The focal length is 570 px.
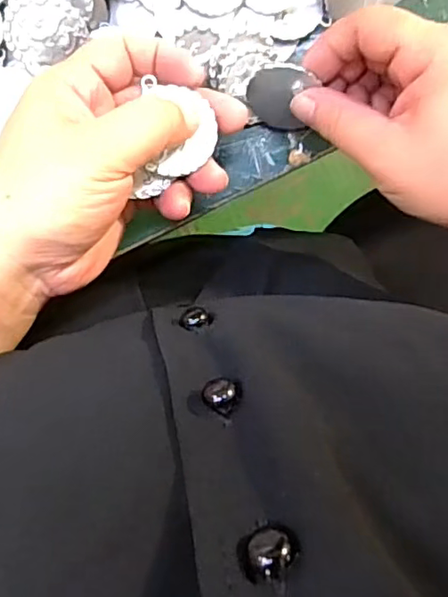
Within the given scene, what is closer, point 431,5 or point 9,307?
point 9,307

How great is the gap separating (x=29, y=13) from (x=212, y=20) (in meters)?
0.084

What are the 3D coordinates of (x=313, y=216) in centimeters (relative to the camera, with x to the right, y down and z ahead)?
(15.8, -14.9, 101.9)

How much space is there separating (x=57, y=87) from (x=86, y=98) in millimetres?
12

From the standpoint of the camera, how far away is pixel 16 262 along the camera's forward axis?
205 mm

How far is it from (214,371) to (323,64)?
152 millimetres

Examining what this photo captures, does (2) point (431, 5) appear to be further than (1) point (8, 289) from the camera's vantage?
Yes

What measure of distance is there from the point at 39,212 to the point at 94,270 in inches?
1.76

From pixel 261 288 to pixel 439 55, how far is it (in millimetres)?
126

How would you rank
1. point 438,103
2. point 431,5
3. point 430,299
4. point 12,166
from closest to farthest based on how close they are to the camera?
point 12,166 → point 438,103 → point 431,5 → point 430,299

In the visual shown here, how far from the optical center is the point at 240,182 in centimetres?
29.1

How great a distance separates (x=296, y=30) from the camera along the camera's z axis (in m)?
0.280

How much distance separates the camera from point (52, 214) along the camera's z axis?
199 millimetres

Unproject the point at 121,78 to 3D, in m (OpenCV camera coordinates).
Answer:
(-0.043, -0.093, 0.232)

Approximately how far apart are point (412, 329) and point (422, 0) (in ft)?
0.634

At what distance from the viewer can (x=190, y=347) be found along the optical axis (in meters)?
0.189

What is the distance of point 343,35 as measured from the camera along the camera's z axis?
0.235 meters

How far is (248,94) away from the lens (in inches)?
10.64

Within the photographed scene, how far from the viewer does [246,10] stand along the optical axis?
267 mm

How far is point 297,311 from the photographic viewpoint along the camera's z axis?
211 mm

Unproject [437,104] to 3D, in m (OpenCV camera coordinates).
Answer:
(0.082, -0.076, 0.220)

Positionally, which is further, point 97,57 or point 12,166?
point 97,57

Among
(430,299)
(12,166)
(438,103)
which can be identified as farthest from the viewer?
(430,299)
